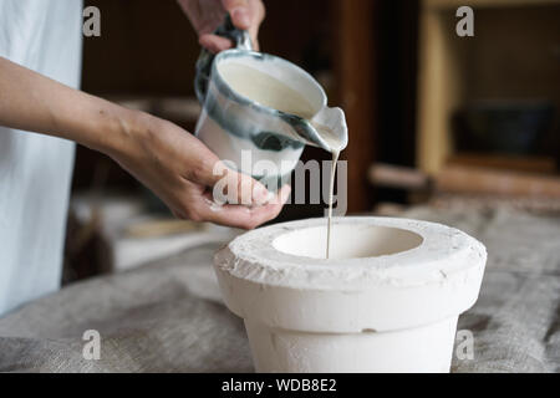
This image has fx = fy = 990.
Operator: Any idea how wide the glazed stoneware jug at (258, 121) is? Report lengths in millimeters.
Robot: Close to 144 mm.
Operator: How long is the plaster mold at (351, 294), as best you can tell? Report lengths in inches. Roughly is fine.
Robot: Around 8 in long.
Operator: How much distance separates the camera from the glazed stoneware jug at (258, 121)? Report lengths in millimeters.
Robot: I'd say 857 mm.
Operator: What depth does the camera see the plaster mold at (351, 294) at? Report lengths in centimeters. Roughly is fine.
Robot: It's about 74 cm away.
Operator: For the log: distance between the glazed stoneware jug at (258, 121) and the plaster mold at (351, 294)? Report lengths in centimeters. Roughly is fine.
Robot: It comes to 19 cm.
